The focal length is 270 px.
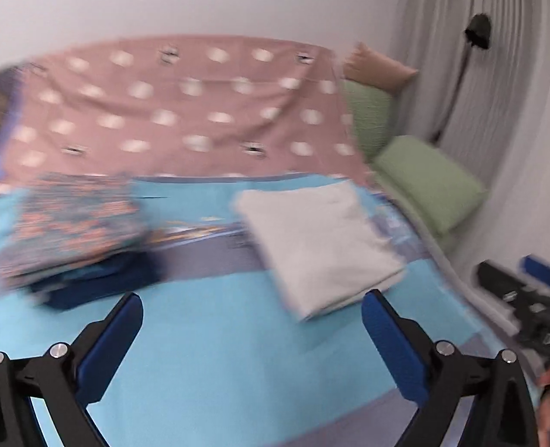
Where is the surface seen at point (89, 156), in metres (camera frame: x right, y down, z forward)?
(-0.532, -0.194, 0.616)

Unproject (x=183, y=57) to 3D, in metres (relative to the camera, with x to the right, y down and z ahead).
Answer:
(-0.347, -0.655, 0.851)

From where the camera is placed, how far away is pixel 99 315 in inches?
10.86

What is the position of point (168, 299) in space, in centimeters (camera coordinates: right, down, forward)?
(-14.3, 10.5, 33.1)

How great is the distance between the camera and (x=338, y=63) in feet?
3.776

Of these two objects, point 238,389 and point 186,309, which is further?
point 186,309

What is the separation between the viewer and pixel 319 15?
1.006 meters

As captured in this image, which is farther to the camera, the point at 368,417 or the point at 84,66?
the point at 84,66

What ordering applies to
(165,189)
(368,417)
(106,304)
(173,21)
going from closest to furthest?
1. (368,417)
2. (106,304)
3. (165,189)
4. (173,21)

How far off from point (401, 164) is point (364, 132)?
0.237m

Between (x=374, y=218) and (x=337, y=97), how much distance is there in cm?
68.5

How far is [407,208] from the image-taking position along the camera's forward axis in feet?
2.872

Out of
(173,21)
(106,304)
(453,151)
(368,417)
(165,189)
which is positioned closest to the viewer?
(368,417)

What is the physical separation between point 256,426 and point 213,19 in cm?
130.5

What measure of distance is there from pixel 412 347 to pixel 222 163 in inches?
29.61

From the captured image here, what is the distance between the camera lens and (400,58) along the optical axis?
1206mm

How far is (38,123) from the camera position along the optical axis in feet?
2.076

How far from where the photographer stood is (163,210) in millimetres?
586

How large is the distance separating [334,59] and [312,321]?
121.0 centimetres

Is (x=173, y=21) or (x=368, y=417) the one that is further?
(x=173, y=21)

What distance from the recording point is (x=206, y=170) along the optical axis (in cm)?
72.2

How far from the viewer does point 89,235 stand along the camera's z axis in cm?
26.3

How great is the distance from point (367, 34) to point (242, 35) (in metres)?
0.716
